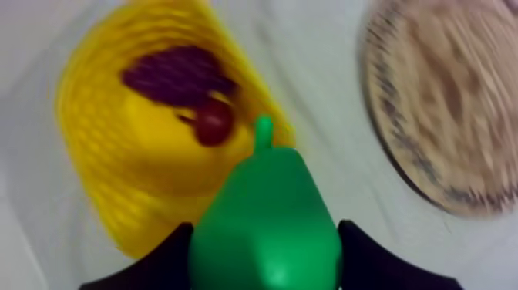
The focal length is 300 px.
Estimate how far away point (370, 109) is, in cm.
32.2
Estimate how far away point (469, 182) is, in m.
0.30
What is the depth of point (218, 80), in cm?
30.9
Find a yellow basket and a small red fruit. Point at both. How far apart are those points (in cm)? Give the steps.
Yellow basket: pixel (101, 154), depth ≈ 29.5 cm
Small red fruit: pixel (213, 123), depth ≈ 30.2 cm
Offset in the image plane ≈ 13.1 cm
Depth offset = 30.2 − 29.5 = 0.7 cm
Straight-line distance = √(offset in the image plane² + depth offset²) = √(13.1² + 0.7²) = 13.1 cm
